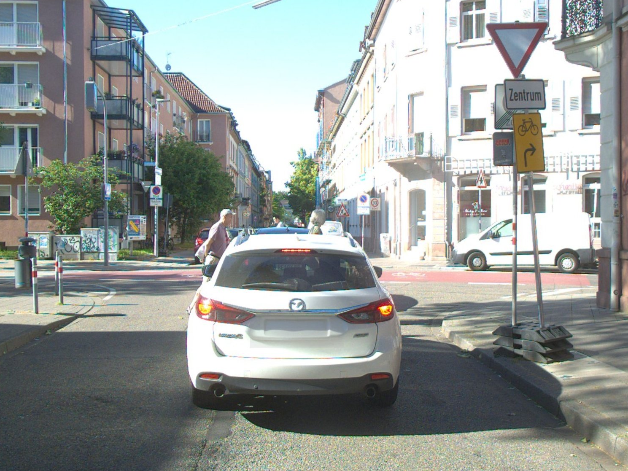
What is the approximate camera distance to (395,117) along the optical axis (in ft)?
106

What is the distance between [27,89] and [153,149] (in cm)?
1175

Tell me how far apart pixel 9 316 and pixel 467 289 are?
10181mm

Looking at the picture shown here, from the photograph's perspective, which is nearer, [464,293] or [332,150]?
[464,293]

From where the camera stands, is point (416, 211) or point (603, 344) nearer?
point (603, 344)

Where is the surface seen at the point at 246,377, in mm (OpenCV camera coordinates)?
(-507, 1012, 5093)

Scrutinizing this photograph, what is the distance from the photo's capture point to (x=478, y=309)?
12.2m

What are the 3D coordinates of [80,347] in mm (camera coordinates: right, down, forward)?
(-3074, 1400, 8985)

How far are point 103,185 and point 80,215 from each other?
1.69m

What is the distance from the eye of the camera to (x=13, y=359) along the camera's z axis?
830cm

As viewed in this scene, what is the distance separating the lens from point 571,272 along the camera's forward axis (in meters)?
22.3

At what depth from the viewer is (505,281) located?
18.7 metres

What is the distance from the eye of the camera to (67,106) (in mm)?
32576

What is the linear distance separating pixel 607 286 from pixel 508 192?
17.8 meters

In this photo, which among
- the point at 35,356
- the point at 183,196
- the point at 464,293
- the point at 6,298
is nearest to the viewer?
the point at 35,356

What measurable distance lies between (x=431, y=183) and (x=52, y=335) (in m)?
21.7

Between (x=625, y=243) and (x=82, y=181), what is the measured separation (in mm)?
27412

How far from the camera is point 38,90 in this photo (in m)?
32.6

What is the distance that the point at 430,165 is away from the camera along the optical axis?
2930 cm

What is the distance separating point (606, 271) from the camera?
10.9 m

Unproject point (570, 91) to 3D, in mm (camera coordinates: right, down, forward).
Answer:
(10288, -5510, 27225)

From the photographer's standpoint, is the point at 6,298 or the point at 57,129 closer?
the point at 6,298

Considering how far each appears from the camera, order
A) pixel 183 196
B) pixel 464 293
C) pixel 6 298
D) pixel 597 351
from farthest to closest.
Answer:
pixel 183 196 > pixel 464 293 > pixel 6 298 > pixel 597 351
